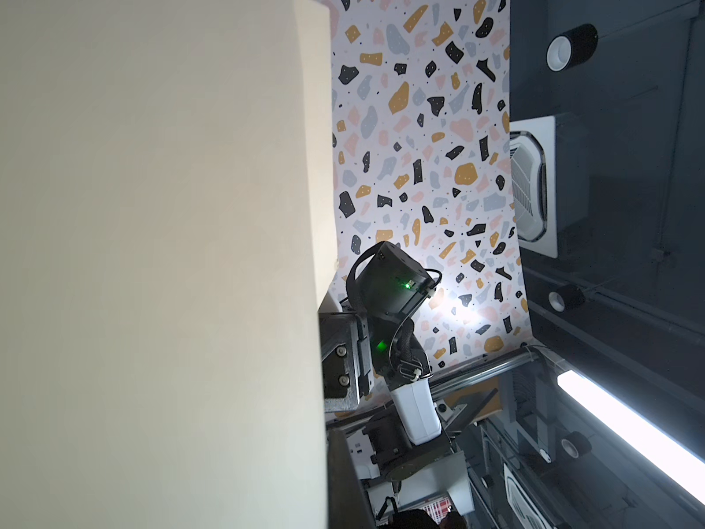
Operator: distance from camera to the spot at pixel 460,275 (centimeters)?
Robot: 84.4 cm
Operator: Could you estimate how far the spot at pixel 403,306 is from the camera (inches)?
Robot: 12.1 in
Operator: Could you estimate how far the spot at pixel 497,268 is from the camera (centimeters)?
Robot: 87.5 cm
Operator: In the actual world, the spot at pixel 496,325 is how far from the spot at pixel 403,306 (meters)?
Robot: 0.745 m
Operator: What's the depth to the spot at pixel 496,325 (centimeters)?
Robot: 93.6 cm
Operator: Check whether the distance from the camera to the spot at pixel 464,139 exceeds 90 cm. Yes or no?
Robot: no
